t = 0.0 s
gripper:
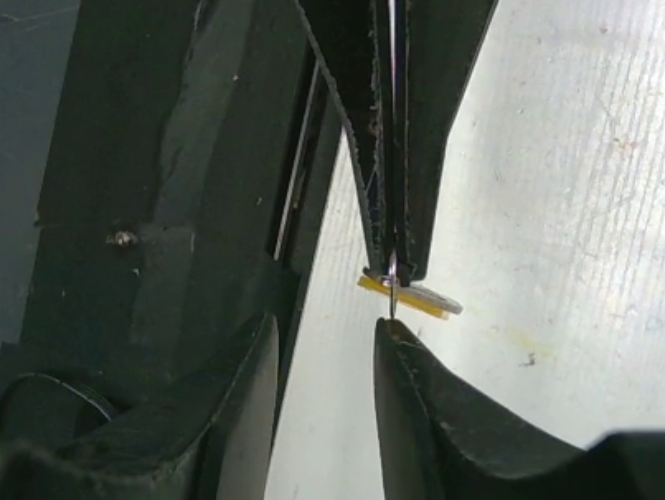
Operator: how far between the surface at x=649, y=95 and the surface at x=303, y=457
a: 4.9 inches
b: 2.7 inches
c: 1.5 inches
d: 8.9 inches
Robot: d
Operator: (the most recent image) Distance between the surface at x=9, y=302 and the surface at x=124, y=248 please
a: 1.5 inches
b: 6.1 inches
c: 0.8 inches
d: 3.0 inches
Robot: d
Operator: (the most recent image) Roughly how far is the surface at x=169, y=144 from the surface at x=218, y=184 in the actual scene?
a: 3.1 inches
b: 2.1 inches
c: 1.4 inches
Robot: c
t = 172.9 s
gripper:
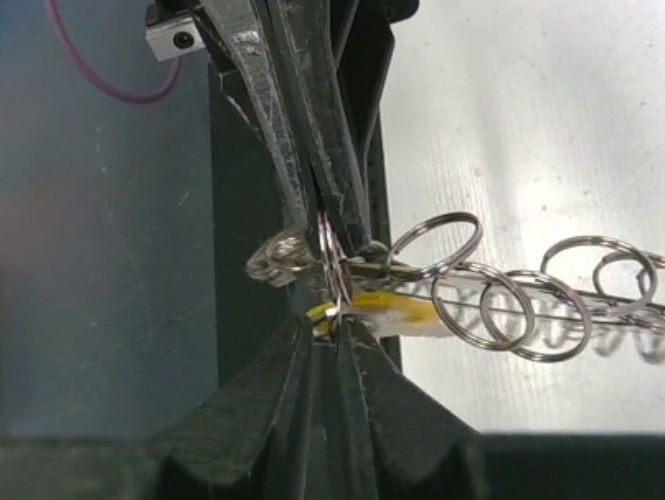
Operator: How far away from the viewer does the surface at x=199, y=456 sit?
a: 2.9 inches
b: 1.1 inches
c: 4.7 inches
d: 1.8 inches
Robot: a
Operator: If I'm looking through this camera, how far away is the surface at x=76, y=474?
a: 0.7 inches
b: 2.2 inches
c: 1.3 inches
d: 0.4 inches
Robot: c
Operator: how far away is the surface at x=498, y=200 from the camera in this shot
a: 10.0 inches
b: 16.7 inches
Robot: b
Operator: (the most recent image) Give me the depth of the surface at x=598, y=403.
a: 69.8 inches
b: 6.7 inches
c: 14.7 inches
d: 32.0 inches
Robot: c
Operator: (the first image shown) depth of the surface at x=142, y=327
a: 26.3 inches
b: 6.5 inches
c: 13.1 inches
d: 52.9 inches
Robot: c
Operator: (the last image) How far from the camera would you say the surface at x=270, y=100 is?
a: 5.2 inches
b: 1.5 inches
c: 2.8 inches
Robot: a
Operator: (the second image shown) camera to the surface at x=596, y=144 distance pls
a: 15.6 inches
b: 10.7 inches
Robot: a
